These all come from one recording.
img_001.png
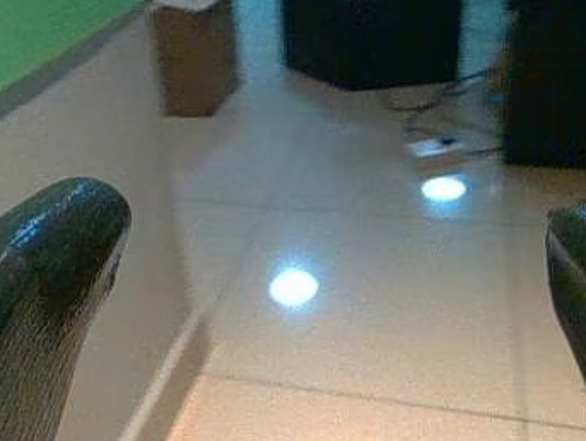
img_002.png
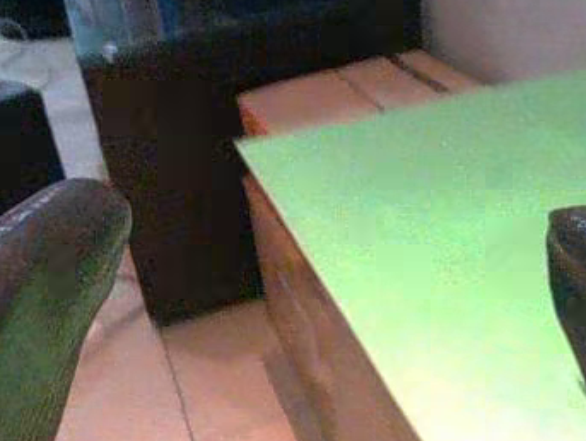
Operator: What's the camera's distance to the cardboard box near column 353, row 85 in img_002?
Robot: 958 millimeters
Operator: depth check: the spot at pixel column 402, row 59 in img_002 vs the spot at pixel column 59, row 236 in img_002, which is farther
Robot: The spot at pixel column 402, row 59 in img_002
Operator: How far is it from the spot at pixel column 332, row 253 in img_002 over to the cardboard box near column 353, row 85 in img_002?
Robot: 508 millimeters
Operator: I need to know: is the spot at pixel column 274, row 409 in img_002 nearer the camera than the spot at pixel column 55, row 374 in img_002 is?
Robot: No
